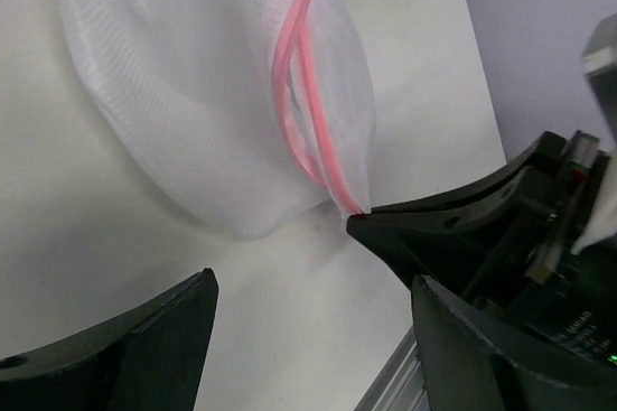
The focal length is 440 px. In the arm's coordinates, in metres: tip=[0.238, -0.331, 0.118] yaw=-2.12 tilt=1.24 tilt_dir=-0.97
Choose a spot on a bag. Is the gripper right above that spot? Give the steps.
Bag: pixel (223, 67)
Spot straight below the gripper: (154, 286)
Offset right in the picture ≈ 0.021 m
Offset up in the picture ≈ 0.121 m
Picture right, in the arm's axes = (cos(yaw), sin(yaw)) = (cos(-2.12), sin(-2.12)) = (-0.522, -0.853)
Picture up, in the arm's axes = (-sin(yaw), cos(yaw)) = (0.853, -0.522)
Move = offset right * picture right + offset up * picture up = 0.021 * (-0.522, -0.853) + 0.121 * (0.853, -0.522) = (0.092, -0.081) m
Goal = tip + move = (0.238, -0.331) + (0.092, -0.081) = (0.330, -0.412) m
Distance to move = sqrt(0.092^2 + (-0.081)^2) = 0.123 m
Lined up (within 0.02 m)? 0.123 >= 0.02, so no
